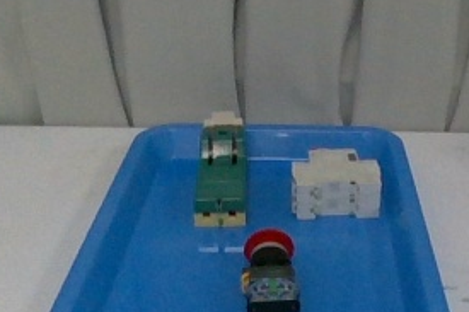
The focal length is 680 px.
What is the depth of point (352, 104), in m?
0.720
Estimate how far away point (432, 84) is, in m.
0.705
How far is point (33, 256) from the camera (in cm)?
55.1
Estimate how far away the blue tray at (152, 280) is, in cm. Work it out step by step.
Actual size ≈ 26.3 cm
Edge pixels: (84, 242), (432, 249)
Apparent size = √((432 - 84)² + (249 - 242)²) = 348 px
Distance = focal length × actual size / apparent size = 680 × 26.3 / 348 = 51.4 cm
